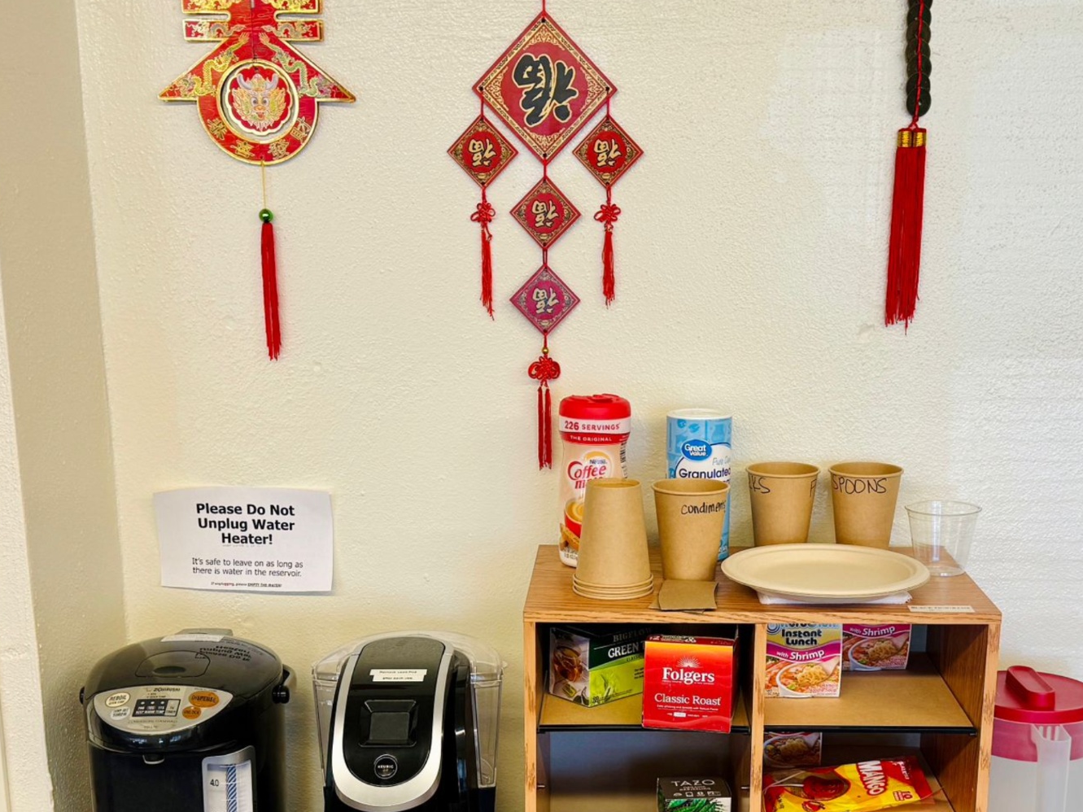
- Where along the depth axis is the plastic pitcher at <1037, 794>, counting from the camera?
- 1865 millimetres
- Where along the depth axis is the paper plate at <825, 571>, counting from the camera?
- 1762 millimetres
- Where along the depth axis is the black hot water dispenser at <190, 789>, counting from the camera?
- 1749 millimetres
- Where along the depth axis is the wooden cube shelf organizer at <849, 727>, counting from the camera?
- 1714 millimetres
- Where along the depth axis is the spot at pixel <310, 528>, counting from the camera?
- 1937 millimetres
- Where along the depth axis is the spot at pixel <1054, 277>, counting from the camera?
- 1844 millimetres
